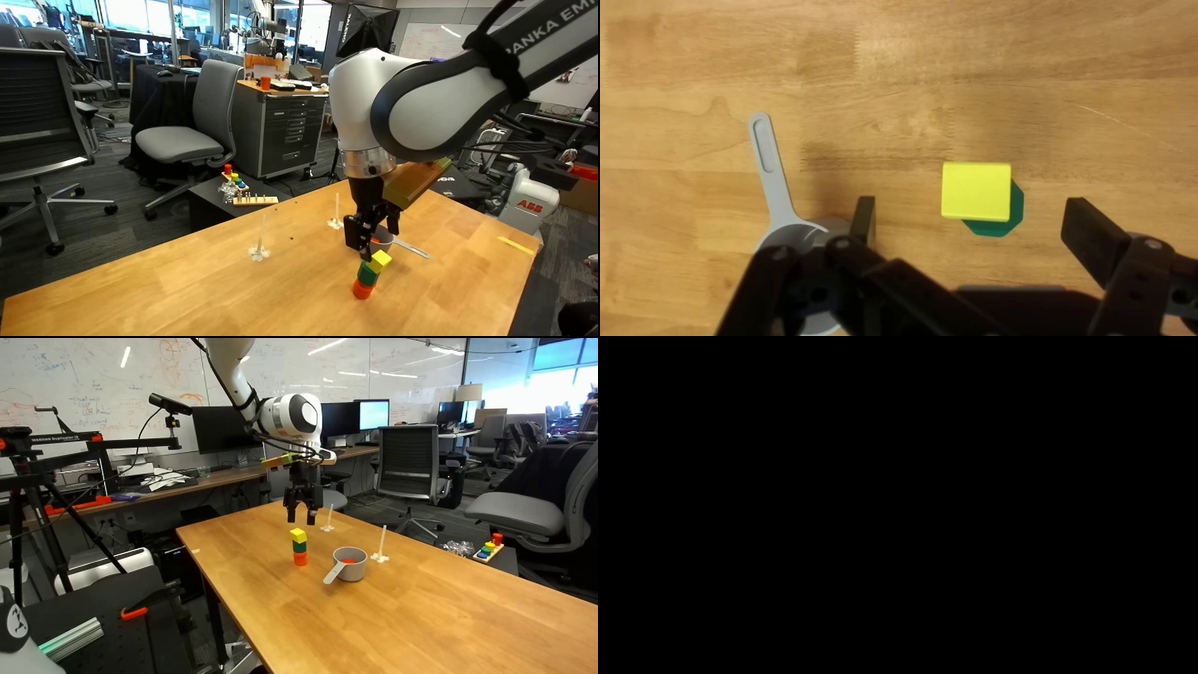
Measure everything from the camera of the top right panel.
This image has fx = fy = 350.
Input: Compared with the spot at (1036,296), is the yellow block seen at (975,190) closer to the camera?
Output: no
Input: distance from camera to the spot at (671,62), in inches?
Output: 13.6 in
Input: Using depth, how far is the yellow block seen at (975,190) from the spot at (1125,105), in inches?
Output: 6.3 in
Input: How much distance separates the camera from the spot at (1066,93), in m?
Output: 0.264 m
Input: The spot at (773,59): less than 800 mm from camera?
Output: yes
